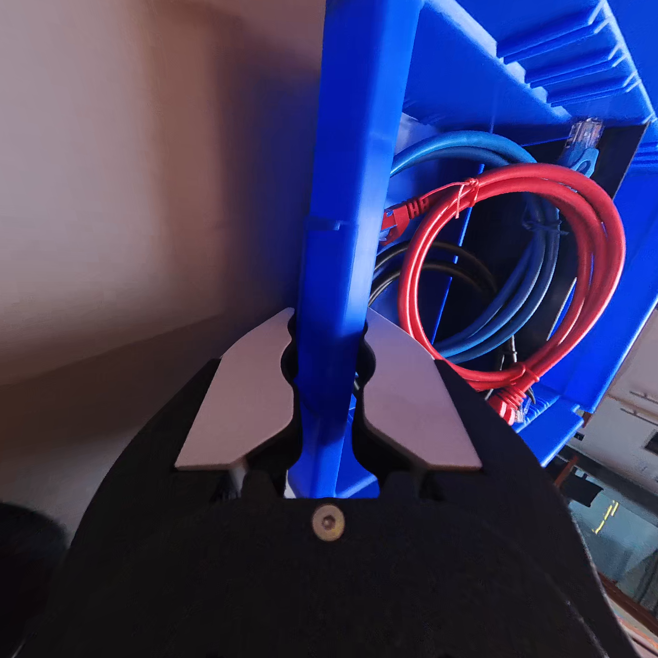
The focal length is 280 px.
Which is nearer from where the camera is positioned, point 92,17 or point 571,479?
point 92,17

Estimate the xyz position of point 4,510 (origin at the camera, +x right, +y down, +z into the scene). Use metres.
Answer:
(-0.121, 0.068, 0.103)

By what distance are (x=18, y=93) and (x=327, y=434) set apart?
14.3 cm

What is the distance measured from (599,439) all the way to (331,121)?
6.496m

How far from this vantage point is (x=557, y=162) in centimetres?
14.4

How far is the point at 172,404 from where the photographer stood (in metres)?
0.077

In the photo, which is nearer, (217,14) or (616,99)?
(217,14)

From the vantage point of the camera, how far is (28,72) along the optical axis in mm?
72

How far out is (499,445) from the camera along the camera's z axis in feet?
0.219

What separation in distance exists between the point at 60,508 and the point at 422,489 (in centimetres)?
15.2

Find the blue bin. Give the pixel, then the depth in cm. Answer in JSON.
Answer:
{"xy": [356, 178], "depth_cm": 8.0}

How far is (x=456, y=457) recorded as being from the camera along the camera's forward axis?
64 mm

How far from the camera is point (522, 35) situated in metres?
0.090

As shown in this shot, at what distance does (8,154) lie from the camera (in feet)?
0.248

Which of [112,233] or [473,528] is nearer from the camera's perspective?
[473,528]

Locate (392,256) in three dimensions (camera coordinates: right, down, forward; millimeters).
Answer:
(35, -39, 151)

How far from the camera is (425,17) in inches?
3.13

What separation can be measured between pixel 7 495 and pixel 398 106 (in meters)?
0.191
